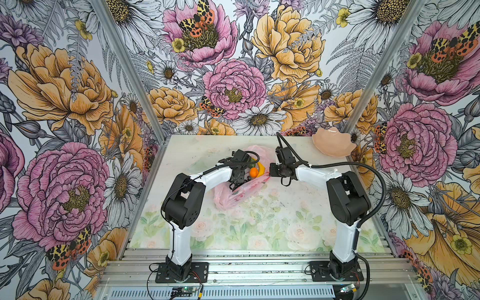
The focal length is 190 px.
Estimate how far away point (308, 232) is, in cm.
86.6
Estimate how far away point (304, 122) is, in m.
1.194
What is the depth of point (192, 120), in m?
1.178
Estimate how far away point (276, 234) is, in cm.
85.6
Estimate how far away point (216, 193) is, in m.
0.872
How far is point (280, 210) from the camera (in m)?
0.926
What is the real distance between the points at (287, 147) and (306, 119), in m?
0.461
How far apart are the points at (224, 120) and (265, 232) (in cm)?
68.8
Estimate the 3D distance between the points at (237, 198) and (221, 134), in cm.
51.2
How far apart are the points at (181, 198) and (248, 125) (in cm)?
76.4
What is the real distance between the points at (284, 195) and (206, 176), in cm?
53.0
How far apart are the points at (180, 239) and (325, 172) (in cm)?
50.5
